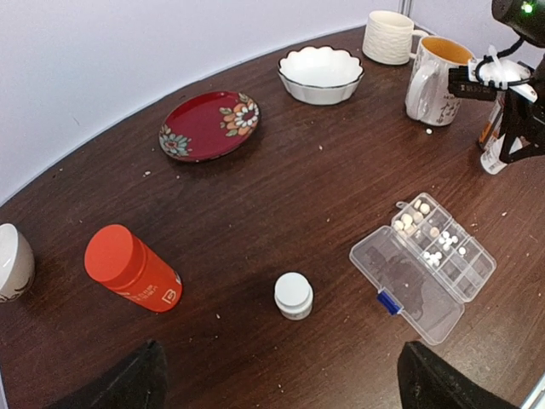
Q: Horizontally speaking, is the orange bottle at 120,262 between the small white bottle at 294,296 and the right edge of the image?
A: no
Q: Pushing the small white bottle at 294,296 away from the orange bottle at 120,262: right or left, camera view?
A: right
